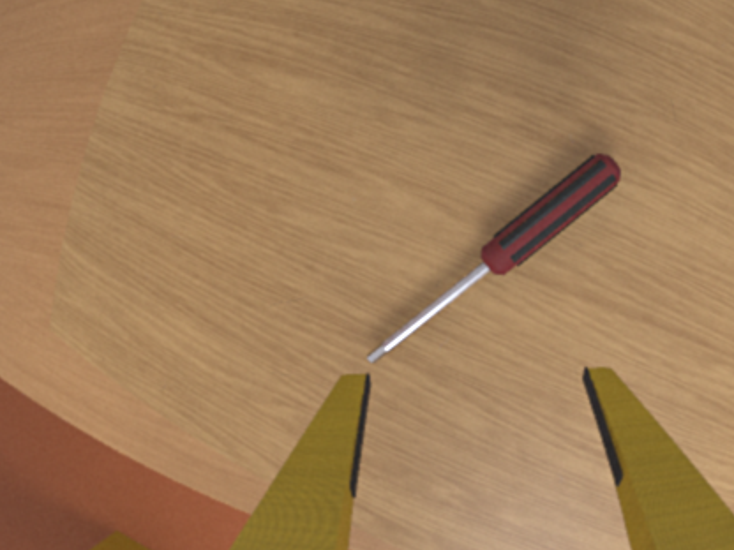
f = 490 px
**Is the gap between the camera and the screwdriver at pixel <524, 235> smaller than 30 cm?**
Yes

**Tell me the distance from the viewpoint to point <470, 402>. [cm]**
~21.7 cm

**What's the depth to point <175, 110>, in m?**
~0.255 m

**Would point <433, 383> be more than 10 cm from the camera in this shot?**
Yes

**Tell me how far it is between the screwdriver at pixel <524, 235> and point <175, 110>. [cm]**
~20.3 cm

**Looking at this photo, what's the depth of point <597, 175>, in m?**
~0.178 m

